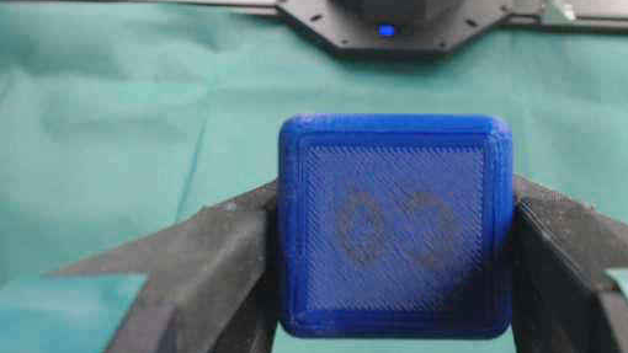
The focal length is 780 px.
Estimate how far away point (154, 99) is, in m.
0.591
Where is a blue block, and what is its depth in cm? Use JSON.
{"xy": [398, 202], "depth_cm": 12.5}
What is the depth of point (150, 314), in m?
0.092
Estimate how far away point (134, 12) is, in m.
0.646
